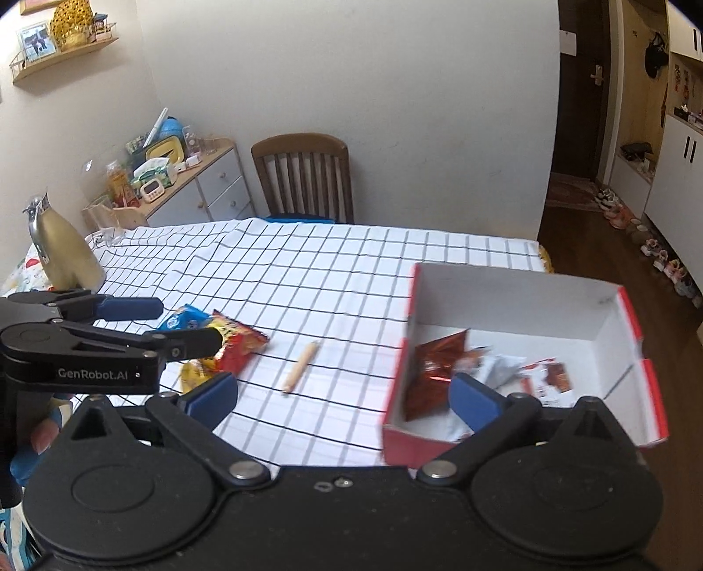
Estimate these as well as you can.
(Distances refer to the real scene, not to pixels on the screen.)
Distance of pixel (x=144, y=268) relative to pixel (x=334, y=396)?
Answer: 55.9 cm
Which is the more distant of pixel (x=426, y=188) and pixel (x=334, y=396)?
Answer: pixel (x=426, y=188)
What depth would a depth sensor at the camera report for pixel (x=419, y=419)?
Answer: 33.9 cm
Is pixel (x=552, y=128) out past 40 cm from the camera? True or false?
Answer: true
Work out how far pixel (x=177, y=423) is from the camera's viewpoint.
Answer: 7.0 cm
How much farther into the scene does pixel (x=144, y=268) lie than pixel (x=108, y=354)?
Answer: 52.3 cm
